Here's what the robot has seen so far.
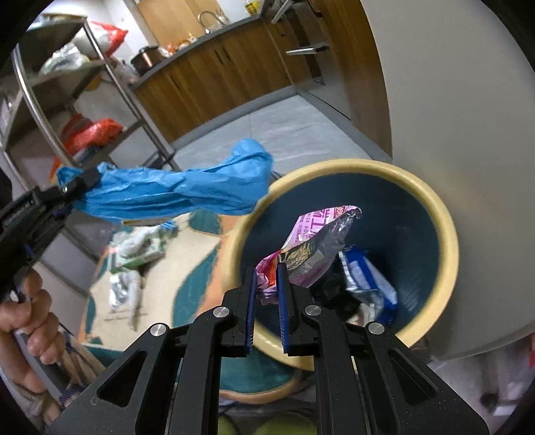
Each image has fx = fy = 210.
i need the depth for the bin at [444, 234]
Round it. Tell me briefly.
About 6 inches.
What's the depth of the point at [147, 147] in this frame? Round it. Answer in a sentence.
The point at [147, 147] sits about 52 inches away.
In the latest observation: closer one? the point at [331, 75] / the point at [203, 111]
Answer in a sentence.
It looks like the point at [331, 75] is nearer.
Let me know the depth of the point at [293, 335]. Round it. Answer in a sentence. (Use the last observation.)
That's 3 inches.
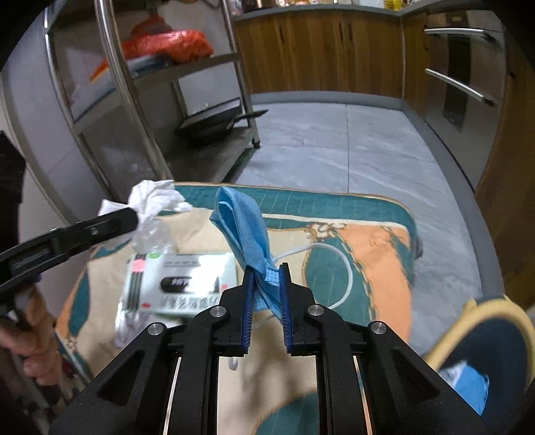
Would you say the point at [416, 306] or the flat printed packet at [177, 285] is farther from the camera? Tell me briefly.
The point at [416, 306], by depth.
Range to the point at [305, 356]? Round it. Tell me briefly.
About 6 inches from the camera.
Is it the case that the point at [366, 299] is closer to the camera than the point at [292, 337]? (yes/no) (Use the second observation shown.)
No.
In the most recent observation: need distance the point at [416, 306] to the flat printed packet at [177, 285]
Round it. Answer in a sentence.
My estimate is 19 inches.
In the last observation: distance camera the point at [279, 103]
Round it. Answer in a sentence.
The point at [279, 103] sits about 56 inches away.
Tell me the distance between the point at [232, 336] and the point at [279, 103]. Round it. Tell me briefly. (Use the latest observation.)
Roughly 65 inches in a straight line.
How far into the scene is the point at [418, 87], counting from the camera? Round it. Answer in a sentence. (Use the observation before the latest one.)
The camera is 5 inches from the point at [418, 87].
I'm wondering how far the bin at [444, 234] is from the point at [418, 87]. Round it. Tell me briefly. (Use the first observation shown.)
Estimated: 6 inches.
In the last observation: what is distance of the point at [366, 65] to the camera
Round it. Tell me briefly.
Around 39 inches.
